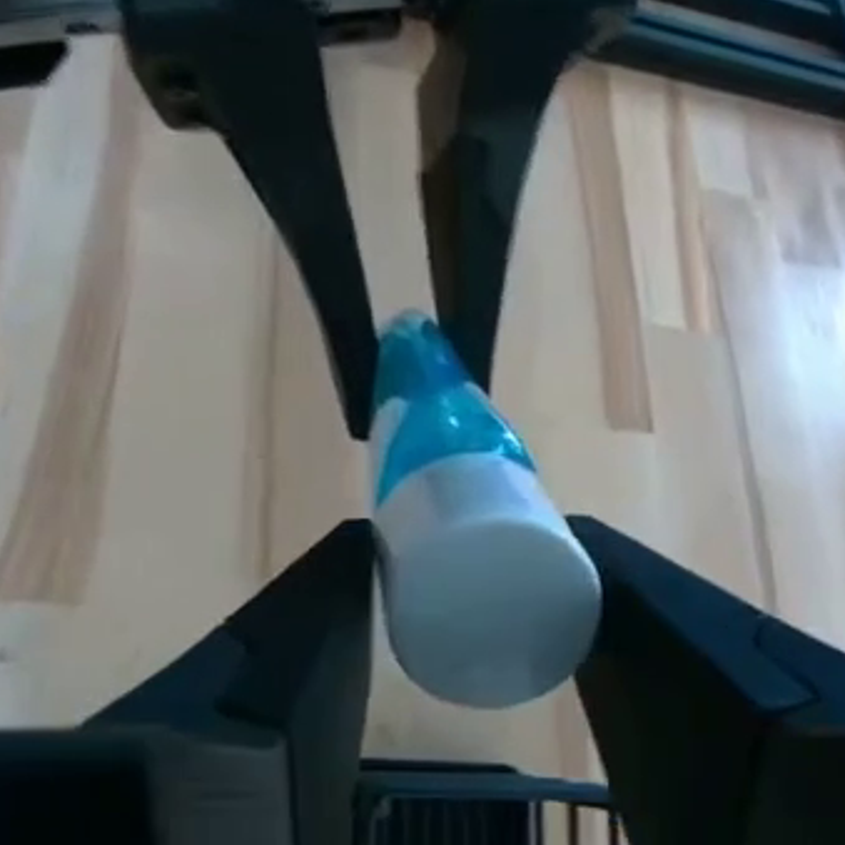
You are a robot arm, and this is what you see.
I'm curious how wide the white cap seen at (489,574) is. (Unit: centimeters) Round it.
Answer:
2 cm
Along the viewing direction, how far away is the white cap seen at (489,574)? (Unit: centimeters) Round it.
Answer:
9 cm
